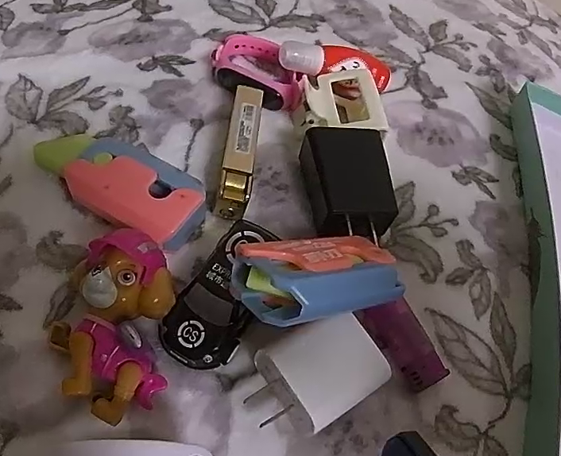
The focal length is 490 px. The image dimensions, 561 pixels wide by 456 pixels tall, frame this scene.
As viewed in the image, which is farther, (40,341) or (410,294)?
(410,294)

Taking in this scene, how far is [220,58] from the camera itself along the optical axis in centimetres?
29.8

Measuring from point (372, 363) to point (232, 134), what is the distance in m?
0.136

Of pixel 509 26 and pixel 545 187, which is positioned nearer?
pixel 545 187

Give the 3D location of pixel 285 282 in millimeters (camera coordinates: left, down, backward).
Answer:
(-2, 19, -173)

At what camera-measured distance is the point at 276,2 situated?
14.39 inches

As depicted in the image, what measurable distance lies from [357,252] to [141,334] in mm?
103

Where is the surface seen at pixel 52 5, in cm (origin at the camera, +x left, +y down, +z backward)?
(17.3, -18.9, -33.9)

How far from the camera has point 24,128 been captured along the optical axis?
0.872ft

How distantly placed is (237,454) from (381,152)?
165 millimetres

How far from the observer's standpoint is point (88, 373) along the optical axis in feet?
0.579

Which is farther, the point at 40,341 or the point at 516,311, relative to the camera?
the point at 516,311

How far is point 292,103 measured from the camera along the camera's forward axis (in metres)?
0.296

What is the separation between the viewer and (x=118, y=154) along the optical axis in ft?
0.794

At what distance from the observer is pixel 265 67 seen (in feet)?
1.042

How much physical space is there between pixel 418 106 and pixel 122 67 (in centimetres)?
20.0

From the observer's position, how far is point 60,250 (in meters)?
0.227
